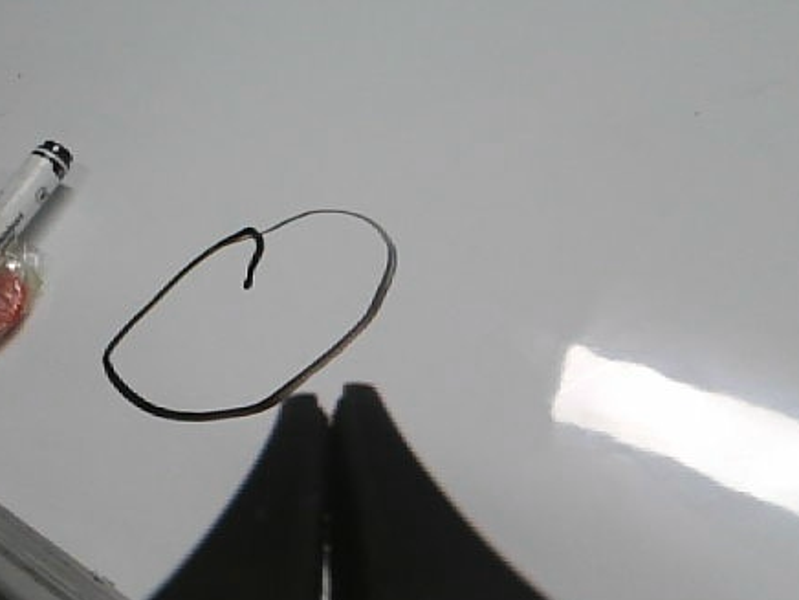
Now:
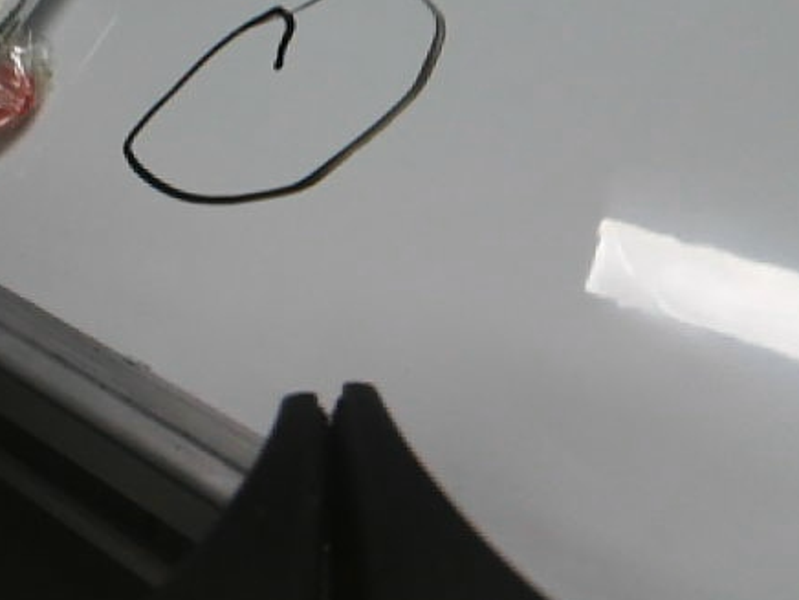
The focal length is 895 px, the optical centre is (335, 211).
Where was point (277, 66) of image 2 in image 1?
[246, 285]
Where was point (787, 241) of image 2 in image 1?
[690, 486]
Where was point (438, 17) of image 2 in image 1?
[391, 246]
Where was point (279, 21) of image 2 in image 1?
[250, 241]
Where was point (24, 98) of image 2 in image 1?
[15, 306]
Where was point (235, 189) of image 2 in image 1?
[203, 406]
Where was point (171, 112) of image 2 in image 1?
[148, 325]
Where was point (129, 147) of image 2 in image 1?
[108, 358]
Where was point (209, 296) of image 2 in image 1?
[174, 511]
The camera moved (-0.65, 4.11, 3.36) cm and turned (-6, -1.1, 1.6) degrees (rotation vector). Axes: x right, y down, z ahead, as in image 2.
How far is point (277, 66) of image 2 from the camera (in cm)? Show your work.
Same point in image 1: (246, 285)
Lens distortion: small
Without the rotation = (246, 285) rotated by (6, 1.1, -1.6) degrees = (264, 193)
Parallax in y = 193 - 66 = 127 px
Pixels from centre = 193 - 211 = -18 px
Depth = (focal length · move down - pixels from centre · move ahead) / parallax = (895 · 4.11 - (-18) · 3.36) / 127 = (3678.45 - (-60.48)) / 127 = 3738.93 / 127 = 29.4 cm
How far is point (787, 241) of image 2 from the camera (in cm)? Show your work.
Same point in image 1: (690, 486)
Lens distortion: small
Without the rotation = (690, 486) rotated by (6, 1.1, -1.6) degrees = (707, 378)
Parallax in y = 378 - 241 = 137 px
Pixels from centre = 378 - 211 = 167 px
Depth = (focal length · move down - pixels from centre · move ahead) / parallax = (895 · 4.11 - 167 · 3.36) / 137 = (3678.45 - 561.12) / 137 = 3117.33 / 137 = 22.8 cm
